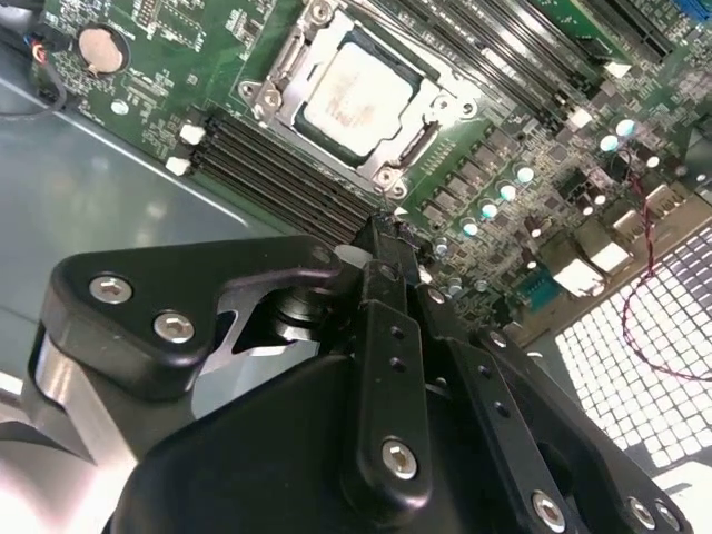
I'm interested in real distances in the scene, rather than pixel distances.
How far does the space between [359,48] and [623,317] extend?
180 millimetres

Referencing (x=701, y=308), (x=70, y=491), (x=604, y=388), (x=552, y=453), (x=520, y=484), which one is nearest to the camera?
(x=520, y=484)

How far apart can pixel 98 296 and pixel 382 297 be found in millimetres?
61

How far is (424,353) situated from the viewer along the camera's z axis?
10.7cm

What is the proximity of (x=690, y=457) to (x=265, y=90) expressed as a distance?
23.8 centimetres

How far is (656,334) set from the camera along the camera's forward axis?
7.88 inches

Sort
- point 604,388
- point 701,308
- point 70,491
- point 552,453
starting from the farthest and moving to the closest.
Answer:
point 70,491, point 604,388, point 701,308, point 552,453

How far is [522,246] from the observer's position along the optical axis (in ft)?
0.854

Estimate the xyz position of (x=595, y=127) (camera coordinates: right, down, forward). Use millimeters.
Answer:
(120, -69, 218)

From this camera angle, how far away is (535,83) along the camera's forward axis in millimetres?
206

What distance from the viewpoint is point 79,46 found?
20.7 centimetres

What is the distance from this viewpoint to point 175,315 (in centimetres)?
7.2

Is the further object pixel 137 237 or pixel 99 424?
pixel 137 237

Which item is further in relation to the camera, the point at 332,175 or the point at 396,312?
the point at 332,175

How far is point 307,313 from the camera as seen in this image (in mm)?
110

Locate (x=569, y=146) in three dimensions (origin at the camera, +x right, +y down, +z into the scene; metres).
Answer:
(0.110, -0.061, 0.224)

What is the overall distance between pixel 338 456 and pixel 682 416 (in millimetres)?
176

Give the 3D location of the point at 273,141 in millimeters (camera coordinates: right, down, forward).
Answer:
(-43, -65, 234)

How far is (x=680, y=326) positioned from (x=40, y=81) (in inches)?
12.86

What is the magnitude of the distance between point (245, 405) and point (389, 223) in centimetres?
10.3

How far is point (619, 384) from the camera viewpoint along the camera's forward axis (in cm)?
20.4

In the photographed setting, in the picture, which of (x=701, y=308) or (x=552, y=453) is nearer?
(x=552, y=453)

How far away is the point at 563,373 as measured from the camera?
0.768 ft
